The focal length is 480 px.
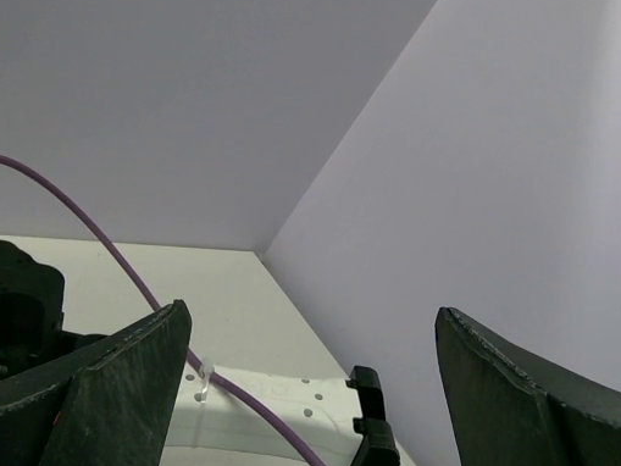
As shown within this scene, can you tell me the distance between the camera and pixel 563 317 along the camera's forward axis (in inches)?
30.41

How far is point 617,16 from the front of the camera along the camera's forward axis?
2.507 ft

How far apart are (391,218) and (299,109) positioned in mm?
287

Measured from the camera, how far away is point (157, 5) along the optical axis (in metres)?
0.66

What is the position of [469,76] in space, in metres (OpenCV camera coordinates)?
(0.304, -0.299, 0.914)

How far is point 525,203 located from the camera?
0.83 metres

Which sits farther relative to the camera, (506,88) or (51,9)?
(506,88)

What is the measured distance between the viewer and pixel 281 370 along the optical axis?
0.86 metres

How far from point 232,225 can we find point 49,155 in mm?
415

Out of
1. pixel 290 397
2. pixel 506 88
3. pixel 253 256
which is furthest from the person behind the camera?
pixel 253 256

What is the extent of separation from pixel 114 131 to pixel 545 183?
2.332 ft

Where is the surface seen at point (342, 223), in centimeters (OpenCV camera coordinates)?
(7.1, -1.9, 106.6)

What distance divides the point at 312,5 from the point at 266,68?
127 millimetres

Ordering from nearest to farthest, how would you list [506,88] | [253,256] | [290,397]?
[290,397], [506,88], [253,256]

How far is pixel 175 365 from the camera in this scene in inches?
5.45

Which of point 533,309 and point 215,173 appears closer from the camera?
point 533,309

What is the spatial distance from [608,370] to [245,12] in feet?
2.60

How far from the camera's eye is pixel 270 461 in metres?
0.68

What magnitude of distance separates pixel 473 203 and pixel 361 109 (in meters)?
0.33

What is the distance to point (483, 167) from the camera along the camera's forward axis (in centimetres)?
88.0

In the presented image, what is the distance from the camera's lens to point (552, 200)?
801 mm

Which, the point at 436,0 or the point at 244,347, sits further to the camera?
the point at 436,0

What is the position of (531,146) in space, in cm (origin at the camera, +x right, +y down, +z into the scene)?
(38.9, -15.1, 83.1)
